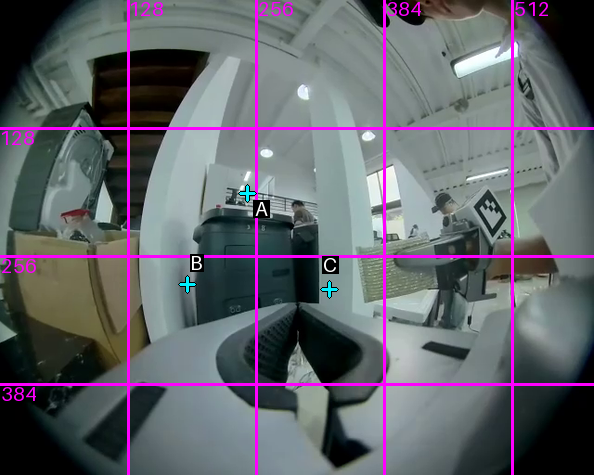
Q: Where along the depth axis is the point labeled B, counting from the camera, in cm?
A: 85.5 cm
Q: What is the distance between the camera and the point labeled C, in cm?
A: 75.6 cm
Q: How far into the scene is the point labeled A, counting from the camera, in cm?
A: 550.9 cm
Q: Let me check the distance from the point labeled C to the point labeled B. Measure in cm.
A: 99.7 cm
